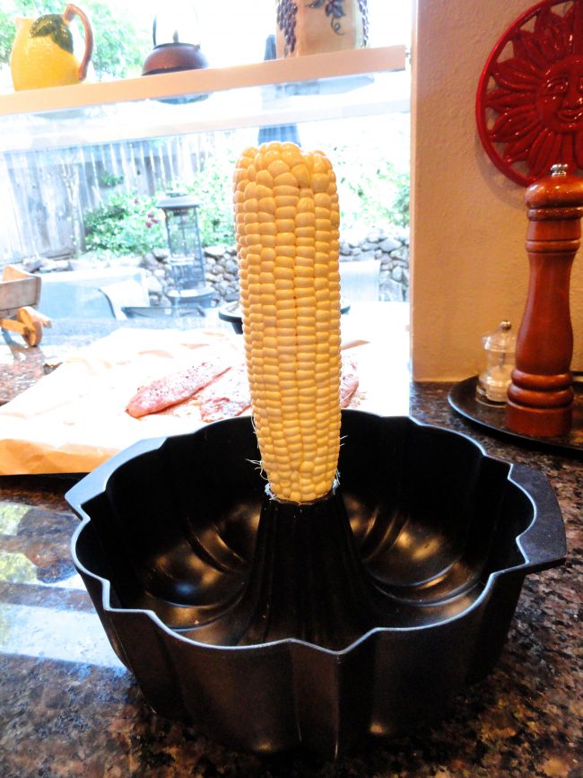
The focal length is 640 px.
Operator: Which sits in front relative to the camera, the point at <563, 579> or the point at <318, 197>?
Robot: point at <318, 197>
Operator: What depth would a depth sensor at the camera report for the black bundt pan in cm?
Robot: 34.7
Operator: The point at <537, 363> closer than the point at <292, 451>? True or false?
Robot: false
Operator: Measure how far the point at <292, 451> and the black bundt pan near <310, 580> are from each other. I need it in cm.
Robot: 7.0
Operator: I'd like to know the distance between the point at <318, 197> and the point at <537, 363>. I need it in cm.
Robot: 27.4
